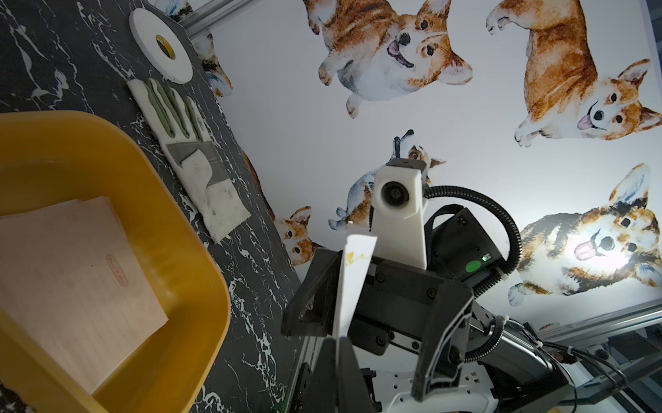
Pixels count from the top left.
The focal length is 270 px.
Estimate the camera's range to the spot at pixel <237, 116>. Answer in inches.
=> ~27 in
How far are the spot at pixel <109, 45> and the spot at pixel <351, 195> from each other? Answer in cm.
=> ~51 cm
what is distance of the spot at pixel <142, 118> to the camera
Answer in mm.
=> ~380 mm
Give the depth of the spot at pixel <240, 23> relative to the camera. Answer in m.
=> ~0.63 m
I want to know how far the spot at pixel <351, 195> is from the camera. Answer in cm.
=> ~68 cm
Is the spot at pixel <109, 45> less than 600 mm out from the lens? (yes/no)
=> yes
